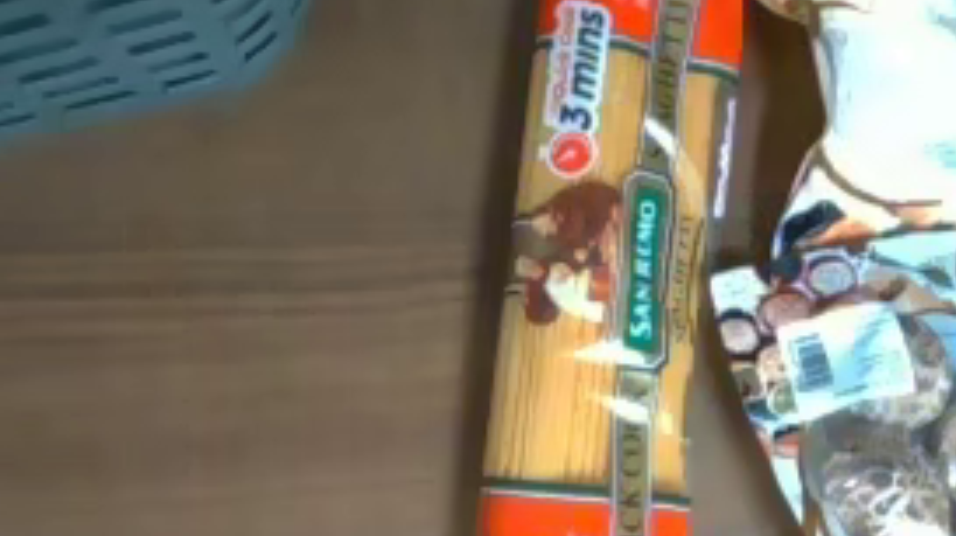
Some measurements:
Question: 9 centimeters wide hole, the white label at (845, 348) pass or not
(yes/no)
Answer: yes

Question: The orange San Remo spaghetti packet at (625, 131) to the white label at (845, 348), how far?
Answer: 13 centimeters

